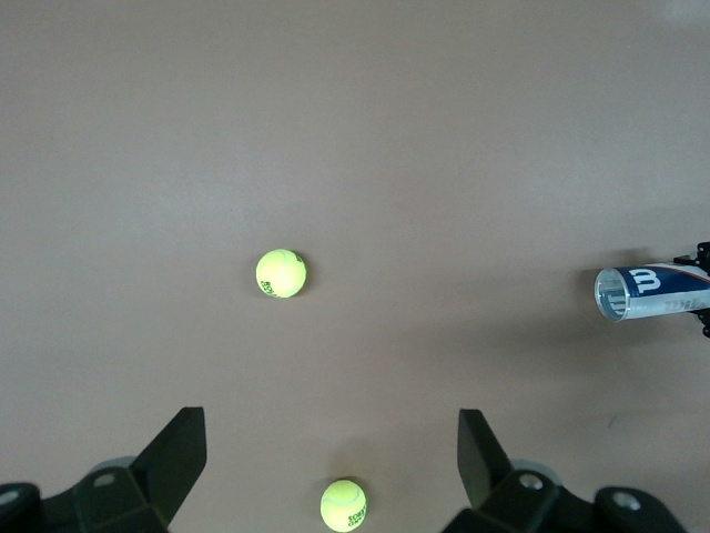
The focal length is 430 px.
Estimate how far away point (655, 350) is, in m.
0.641
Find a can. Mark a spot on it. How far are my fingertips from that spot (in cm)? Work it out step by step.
Where the fingertips would meet: at (331, 434), depth ≈ 16.4 cm
Can: at (657, 289), depth ≈ 56.1 cm
Ahead = object depth - fingertip depth = 56.1 - 16.4 = 39.7 cm
Right of the fingertips ≈ 40.4 cm
Down from the fingertips ≈ -3.9 cm
Distance = √(ahead² + right² + down²) = √(39.7² + 40.4² + (-3.9)²) = 56.8 cm
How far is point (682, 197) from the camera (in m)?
0.620
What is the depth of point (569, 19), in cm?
59.8
